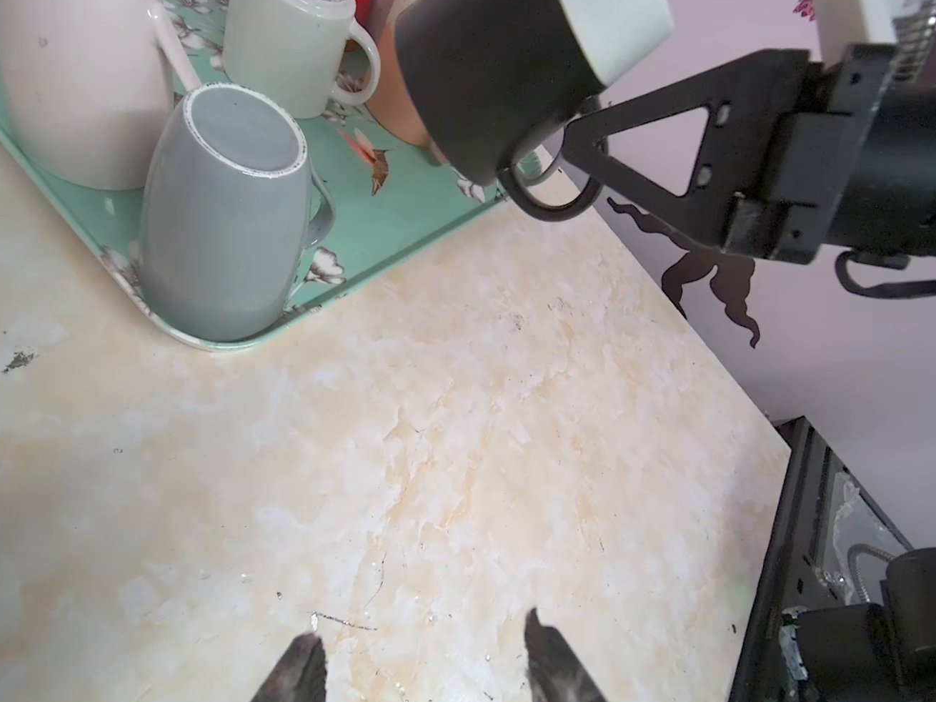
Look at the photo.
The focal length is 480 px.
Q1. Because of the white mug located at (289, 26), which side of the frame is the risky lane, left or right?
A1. left

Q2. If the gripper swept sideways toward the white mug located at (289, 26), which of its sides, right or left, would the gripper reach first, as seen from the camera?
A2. right

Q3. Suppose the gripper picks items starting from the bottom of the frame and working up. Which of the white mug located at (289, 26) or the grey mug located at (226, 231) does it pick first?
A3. the grey mug

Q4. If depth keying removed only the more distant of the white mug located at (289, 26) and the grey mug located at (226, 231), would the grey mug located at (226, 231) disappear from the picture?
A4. no

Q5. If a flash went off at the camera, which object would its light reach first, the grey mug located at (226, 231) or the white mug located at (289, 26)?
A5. the grey mug

